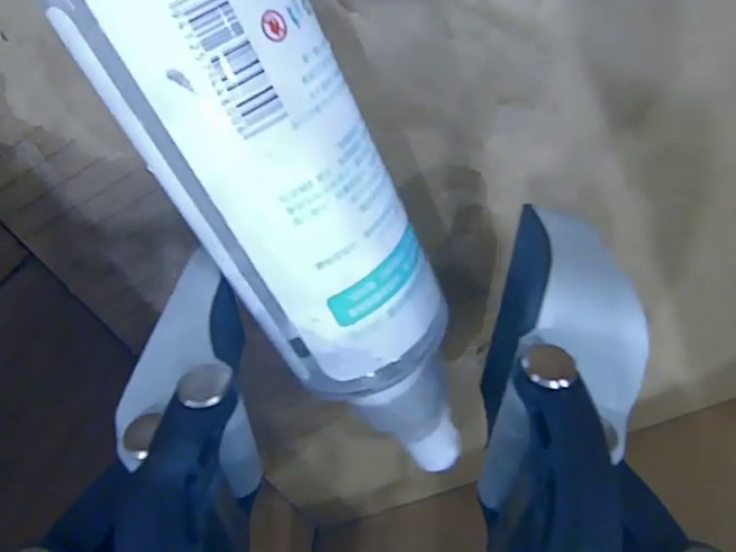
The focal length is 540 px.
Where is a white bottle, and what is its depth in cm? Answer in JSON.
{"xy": [181, 6], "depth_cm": 7.4}
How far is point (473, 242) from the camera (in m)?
0.138
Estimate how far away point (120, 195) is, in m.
0.135
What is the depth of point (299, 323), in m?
0.101
